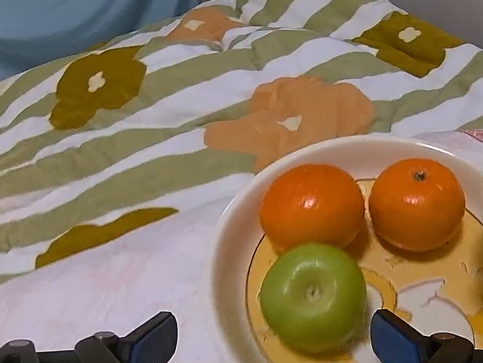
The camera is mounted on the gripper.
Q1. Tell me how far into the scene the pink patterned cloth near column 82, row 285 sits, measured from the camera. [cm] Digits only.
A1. 26.1

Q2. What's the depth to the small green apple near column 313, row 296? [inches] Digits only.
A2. 7.0

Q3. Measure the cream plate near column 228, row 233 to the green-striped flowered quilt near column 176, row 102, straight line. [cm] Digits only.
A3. 53.4

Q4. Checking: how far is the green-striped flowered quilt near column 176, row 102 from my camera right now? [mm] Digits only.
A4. 683

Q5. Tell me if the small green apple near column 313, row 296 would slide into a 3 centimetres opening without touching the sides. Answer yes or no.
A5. No

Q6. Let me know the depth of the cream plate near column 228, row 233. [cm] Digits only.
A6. 23.1

